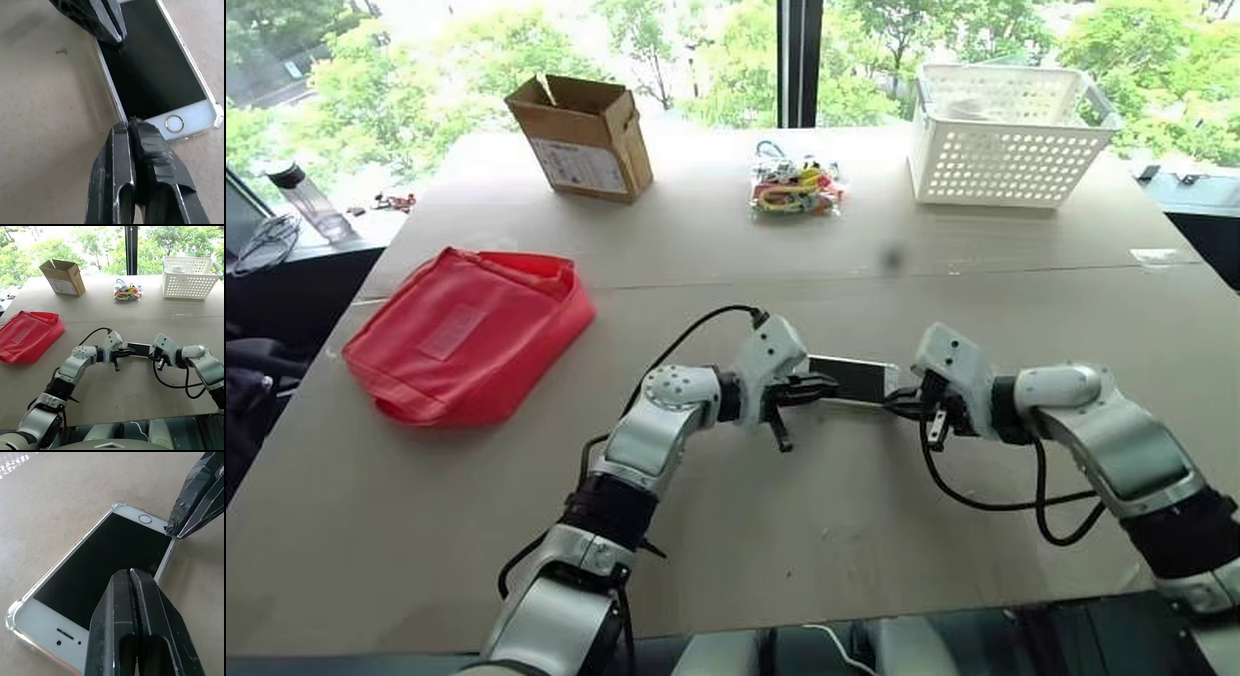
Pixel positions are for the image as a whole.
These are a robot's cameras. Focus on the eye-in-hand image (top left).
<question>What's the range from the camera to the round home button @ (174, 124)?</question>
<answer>4.1 inches</answer>
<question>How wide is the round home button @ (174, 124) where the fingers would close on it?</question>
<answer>0.4 inches</answer>
